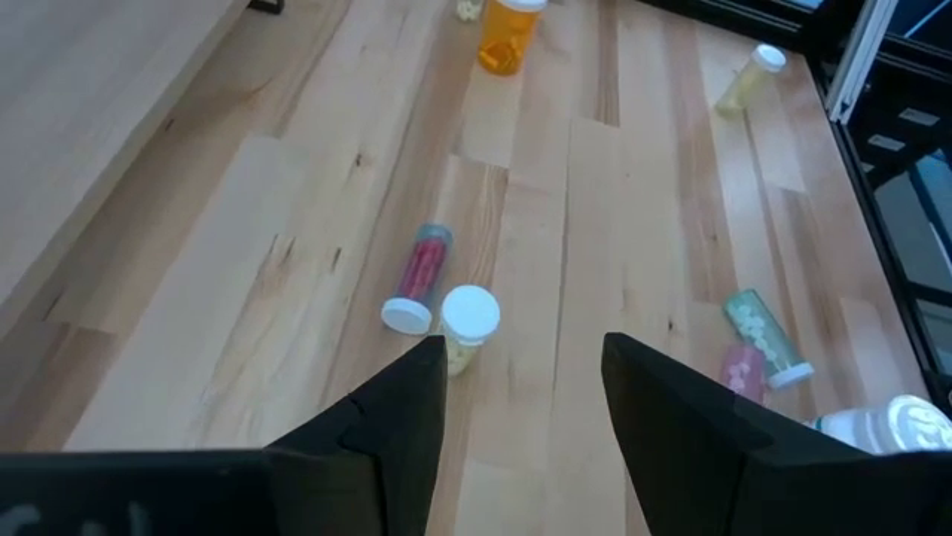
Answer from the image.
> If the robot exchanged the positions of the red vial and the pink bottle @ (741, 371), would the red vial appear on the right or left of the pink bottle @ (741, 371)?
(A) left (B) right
B
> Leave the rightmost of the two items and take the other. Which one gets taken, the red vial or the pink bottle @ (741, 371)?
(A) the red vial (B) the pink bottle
A
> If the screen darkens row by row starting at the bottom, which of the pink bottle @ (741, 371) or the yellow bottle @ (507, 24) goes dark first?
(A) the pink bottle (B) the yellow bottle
A
